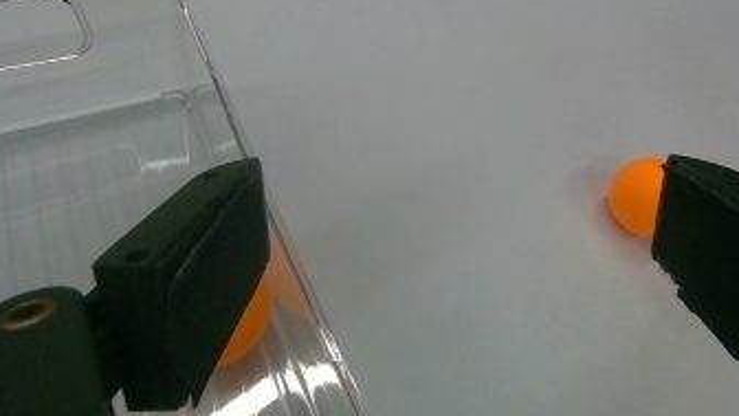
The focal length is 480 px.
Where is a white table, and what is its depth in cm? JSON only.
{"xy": [476, 53], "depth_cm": 31.4}
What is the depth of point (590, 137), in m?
0.29
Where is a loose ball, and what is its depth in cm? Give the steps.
Position in the image: (634, 196)
Endpoints: (627, 231), (640, 159)
Size in pixels = √((640 - 627)² + (231 - 159)²) = 73 px
Real size ≈ 3.6 cm
Distance = focal length · real size / size in pixels = 480 · 3.6 / 73 = 23.7 cm
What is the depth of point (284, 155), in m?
0.24
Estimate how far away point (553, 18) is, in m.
0.35
